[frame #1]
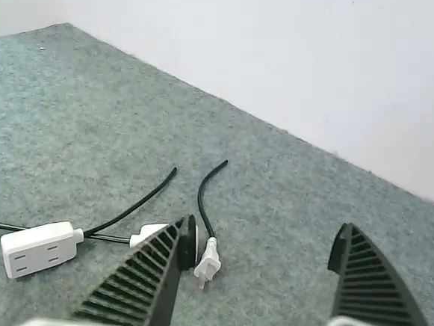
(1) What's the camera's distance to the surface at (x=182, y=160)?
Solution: 389 millimeters
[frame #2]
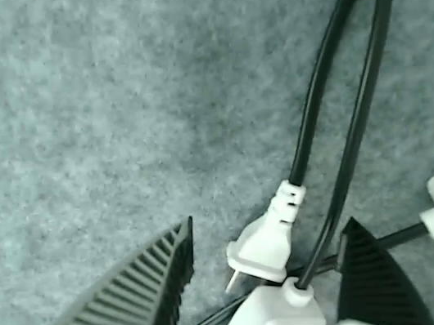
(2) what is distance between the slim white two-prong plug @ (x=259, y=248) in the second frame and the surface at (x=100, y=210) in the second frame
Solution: 65 millimeters
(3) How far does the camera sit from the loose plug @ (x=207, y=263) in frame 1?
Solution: 279 millimeters
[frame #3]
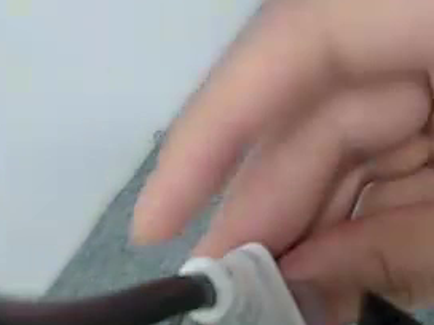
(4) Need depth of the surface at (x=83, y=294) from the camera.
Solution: 557 millimeters
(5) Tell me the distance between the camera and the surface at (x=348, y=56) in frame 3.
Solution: 135 millimeters
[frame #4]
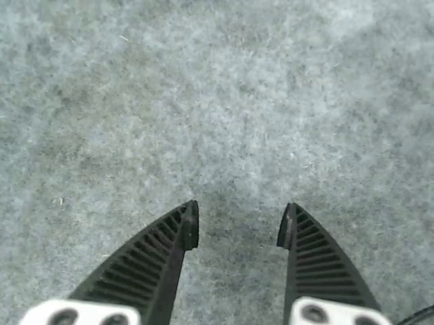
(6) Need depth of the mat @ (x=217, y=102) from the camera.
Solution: 141 millimeters
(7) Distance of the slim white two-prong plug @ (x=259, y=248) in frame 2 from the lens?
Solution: 145 millimeters
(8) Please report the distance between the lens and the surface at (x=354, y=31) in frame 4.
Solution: 144 millimeters
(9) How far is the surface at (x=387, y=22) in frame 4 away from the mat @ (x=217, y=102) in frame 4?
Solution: 89 millimeters
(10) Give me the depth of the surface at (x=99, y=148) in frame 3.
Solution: 602 millimeters
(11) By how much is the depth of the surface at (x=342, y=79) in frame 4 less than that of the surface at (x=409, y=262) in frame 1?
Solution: 183 millimeters
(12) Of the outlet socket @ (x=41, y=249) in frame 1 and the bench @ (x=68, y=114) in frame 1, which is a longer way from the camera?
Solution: the bench
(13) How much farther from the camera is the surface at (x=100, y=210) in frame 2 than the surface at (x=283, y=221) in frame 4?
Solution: 31 millimeters
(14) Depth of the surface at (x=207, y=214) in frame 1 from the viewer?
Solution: 333 millimeters
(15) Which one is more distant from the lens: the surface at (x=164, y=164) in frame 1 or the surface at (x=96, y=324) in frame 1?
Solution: the surface at (x=164, y=164) in frame 1
